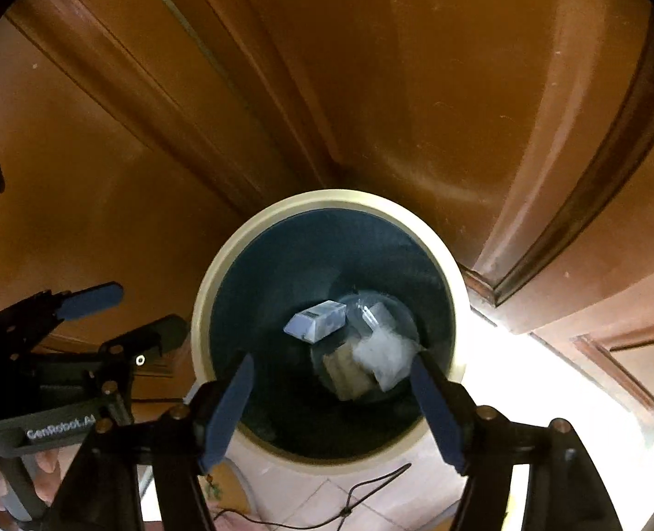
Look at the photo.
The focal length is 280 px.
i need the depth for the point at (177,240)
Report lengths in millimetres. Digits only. 292
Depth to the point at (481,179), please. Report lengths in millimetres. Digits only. 157
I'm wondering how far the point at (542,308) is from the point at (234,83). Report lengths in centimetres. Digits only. 36.5
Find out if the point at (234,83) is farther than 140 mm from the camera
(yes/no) yes
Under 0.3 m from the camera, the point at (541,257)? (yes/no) yes
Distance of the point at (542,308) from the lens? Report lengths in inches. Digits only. 8.0
